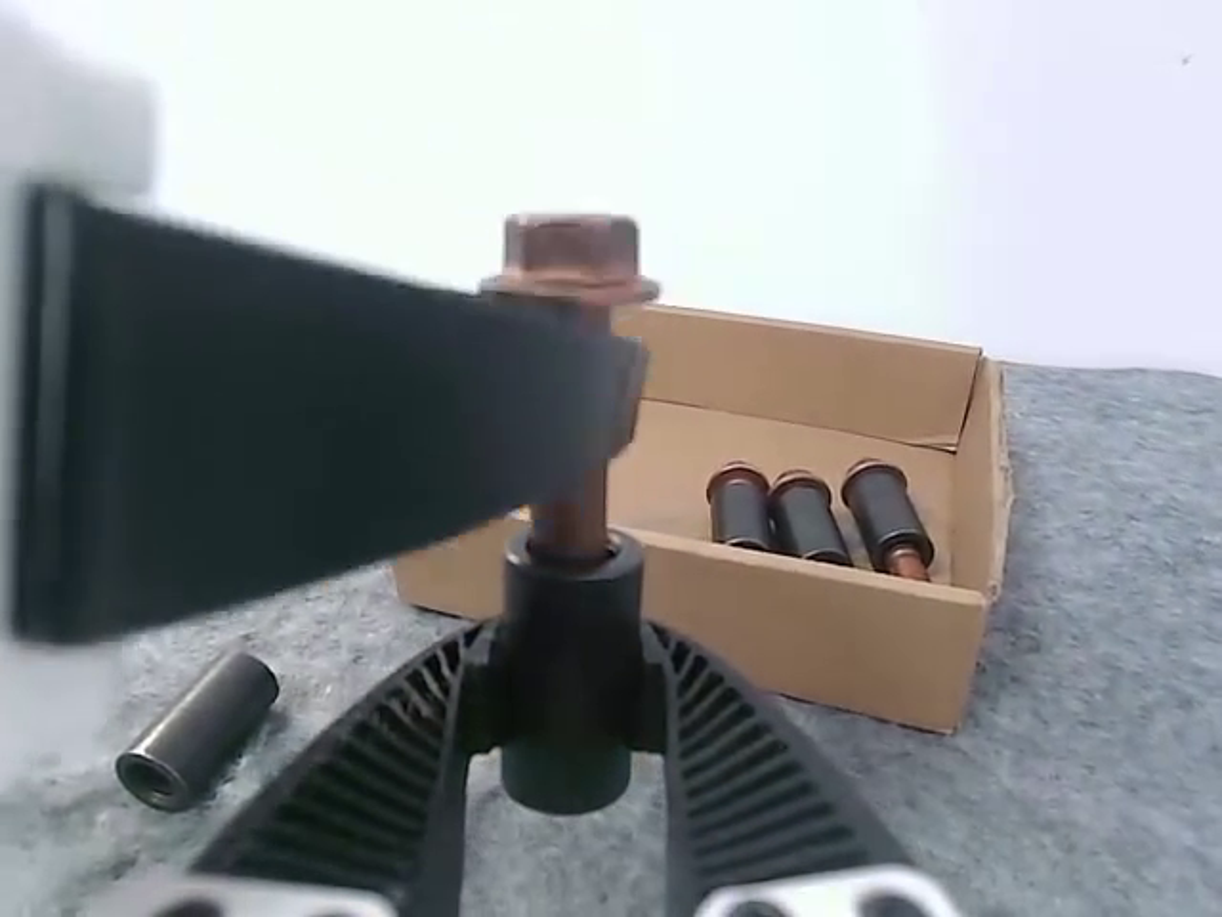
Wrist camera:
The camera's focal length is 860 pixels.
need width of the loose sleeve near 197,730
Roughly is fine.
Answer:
Around 19 millimeters across.
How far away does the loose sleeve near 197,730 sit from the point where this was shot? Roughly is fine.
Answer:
Its depth is about 201 millimeters.
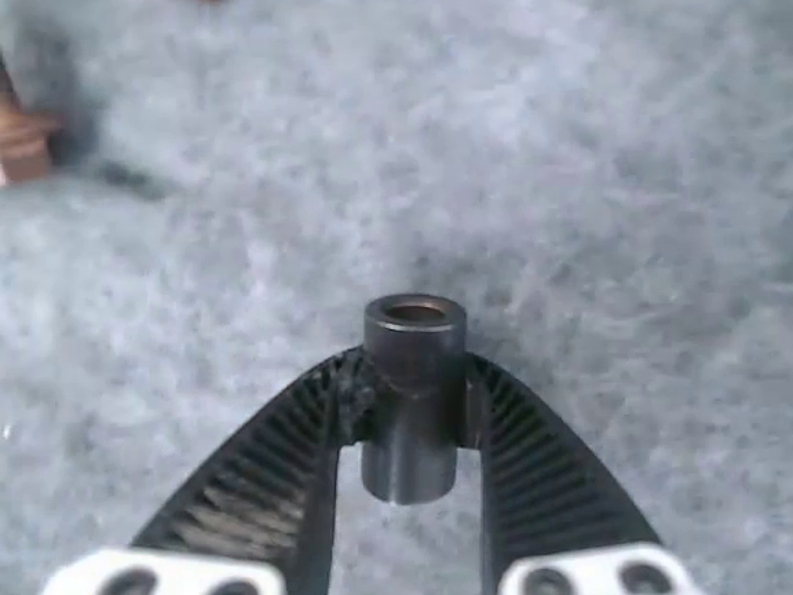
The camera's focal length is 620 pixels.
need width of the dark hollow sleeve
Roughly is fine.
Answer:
Around 16 millimeters across.
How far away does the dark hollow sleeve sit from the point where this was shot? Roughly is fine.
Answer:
Its depth is about 109 millimeters.
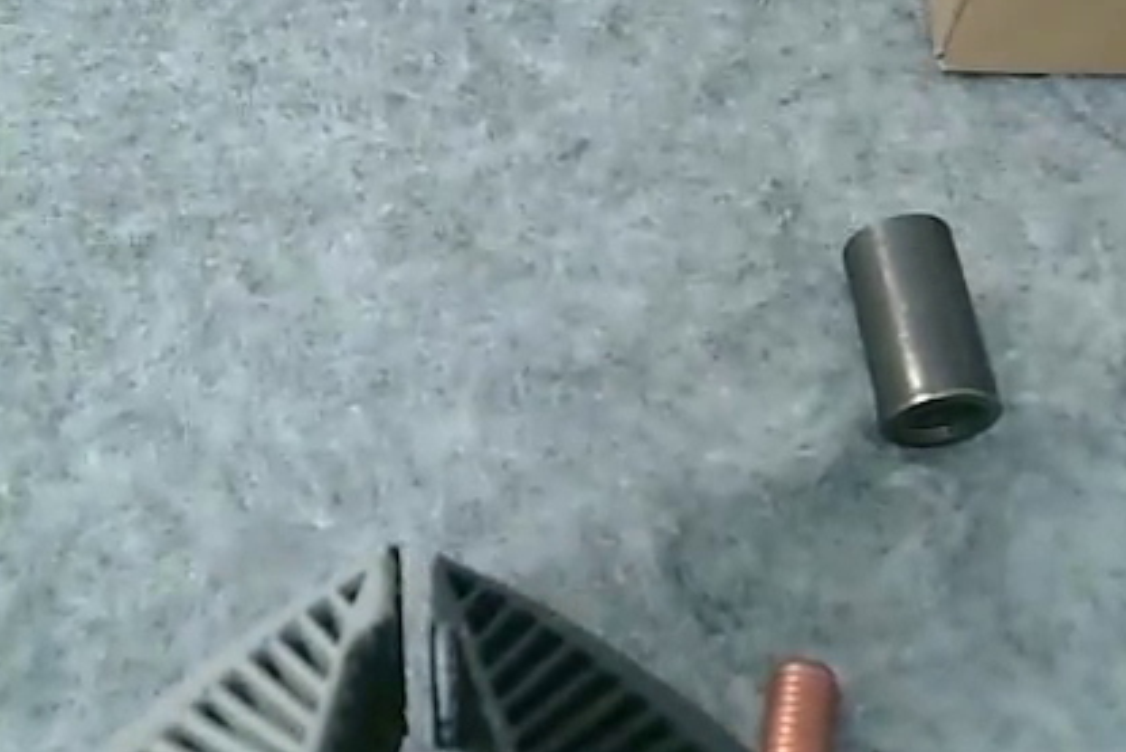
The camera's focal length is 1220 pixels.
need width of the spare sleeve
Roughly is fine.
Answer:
Around 15 millimeters across.
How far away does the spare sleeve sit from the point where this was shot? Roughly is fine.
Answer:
Its depth is about 174 millimeters.
